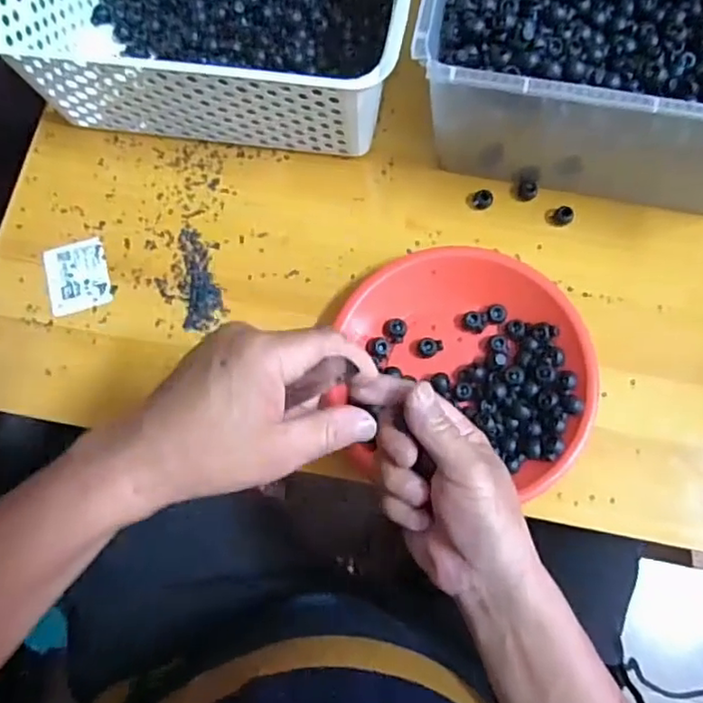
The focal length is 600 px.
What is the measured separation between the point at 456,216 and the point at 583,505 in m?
0.247

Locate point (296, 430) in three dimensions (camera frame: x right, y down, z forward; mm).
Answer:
(-28, 40, 304)

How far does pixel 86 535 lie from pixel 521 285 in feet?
1.108

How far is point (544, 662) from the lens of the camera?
32.7 centimetres

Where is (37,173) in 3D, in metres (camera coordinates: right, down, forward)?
(-0.273, -0.154, 0.526)

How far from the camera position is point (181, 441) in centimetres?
29.0

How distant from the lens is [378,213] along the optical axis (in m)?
0.500

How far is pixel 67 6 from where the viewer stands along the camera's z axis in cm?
52.7

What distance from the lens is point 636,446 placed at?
1.469 feet

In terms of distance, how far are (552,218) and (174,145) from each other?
0.328m

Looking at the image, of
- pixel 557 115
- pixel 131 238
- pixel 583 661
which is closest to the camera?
pixel 583 661

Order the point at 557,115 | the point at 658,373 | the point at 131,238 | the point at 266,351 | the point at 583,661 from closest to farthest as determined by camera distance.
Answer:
the point at 266,351, the point at 583,661, the point at 557,115, the point at 658,373, the point at 131,238

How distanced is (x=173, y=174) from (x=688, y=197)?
42.4cm

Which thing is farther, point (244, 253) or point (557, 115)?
point (244, 253)

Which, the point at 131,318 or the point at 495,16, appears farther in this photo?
the point at 131,318

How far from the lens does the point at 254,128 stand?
491mm

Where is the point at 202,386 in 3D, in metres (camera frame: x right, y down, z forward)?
(-0.072, 0.017, 0.293)

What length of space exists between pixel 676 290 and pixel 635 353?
63 mm

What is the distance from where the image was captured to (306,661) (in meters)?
0.363

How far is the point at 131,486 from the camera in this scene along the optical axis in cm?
28.6

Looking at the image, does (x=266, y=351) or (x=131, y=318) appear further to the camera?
(x=131, y=318)

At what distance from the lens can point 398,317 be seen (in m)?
0.470

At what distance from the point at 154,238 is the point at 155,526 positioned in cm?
23.7
